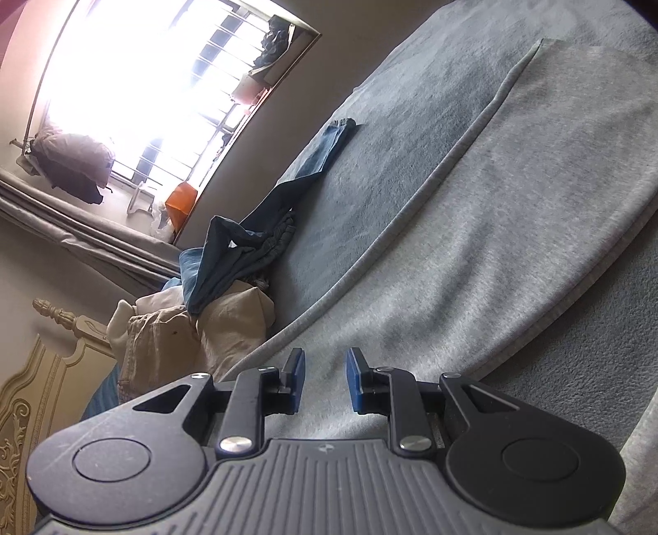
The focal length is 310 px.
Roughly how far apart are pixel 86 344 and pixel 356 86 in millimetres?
1861

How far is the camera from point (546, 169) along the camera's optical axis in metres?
0.205

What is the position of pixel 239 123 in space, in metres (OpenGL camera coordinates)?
(-0.578, 1.046, -1.776)

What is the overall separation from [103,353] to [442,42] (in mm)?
1827

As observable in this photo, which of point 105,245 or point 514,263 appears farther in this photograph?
point 105,245

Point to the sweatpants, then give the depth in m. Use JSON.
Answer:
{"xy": [513, 214], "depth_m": 0.222}

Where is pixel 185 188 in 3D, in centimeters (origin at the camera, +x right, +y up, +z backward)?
(-85.8, 56.7, -165.8)

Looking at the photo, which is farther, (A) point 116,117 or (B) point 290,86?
(A) point 116,117

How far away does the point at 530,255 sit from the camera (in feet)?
0.646

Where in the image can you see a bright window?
[144,82]

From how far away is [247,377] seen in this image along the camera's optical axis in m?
0.092

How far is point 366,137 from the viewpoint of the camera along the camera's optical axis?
50.3 centimetres

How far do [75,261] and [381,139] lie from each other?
1.863 meters

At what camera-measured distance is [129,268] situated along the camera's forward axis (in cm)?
146.0

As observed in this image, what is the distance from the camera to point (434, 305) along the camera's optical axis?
255mm

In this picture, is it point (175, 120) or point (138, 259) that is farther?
point (175, 120)

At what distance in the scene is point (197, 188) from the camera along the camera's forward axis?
69.75 inches

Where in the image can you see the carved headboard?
(41,390)

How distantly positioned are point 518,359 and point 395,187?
26.9 cm

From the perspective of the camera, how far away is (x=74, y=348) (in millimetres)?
1185
